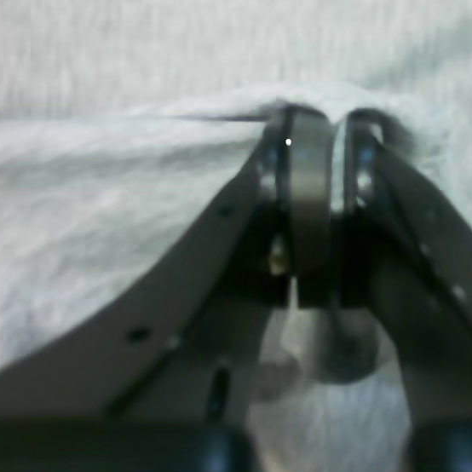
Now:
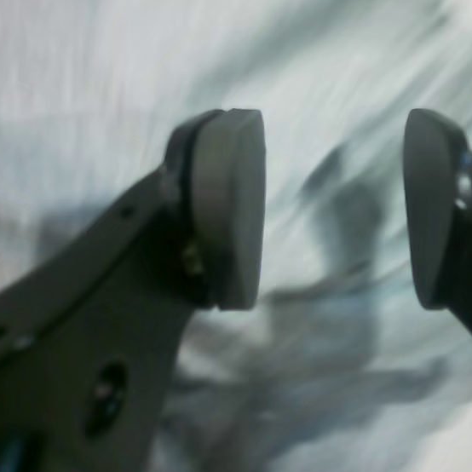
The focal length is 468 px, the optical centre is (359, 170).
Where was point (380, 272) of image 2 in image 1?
hidden
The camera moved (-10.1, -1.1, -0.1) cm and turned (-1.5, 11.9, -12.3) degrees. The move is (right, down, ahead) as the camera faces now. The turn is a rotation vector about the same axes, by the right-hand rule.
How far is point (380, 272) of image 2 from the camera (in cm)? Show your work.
Same point in image 1: hidden, so can't triangulate
Depth by eye ≈ 16.0 cm
